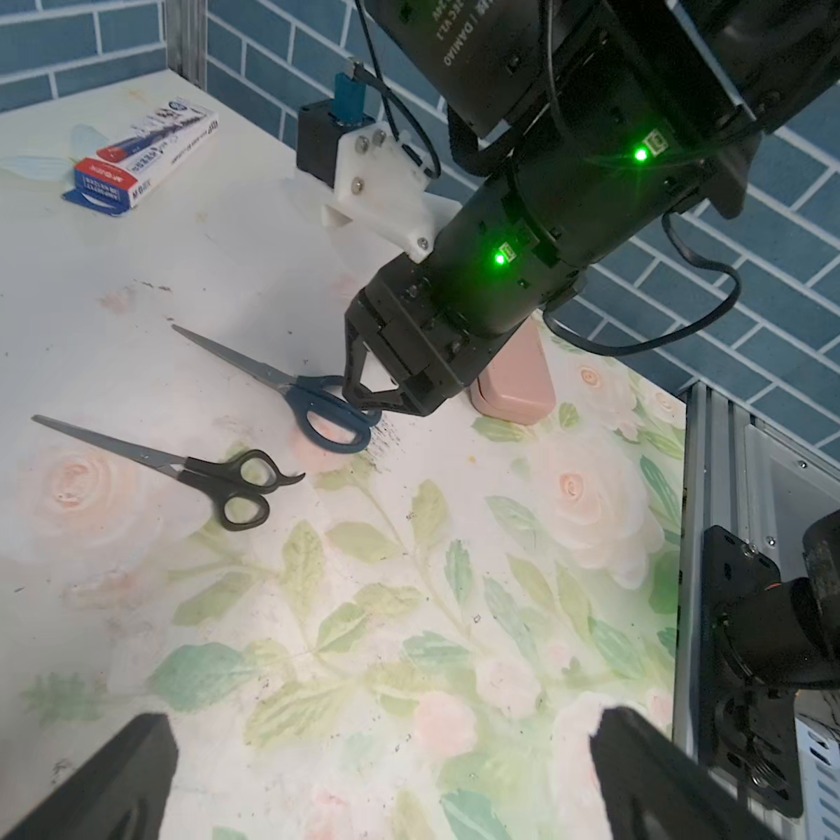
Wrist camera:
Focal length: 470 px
Determine the physical width of the white-and-blue carton at pixel (141, 160). 2 inches
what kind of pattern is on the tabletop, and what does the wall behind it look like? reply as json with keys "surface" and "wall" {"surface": "pale floral print with roses and leaves", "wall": "blue brick pattern with light lines"}
Depth of the white-and-blue carton at pixel (141, 160) from the viewer? 16 inches
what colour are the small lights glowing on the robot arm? they're bright green.
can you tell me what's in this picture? a black robot arm reaches over a flower-patterned table holding two pairs of scissors, a small printed carton and a pink object, with a blue brick-patterned wall behind.
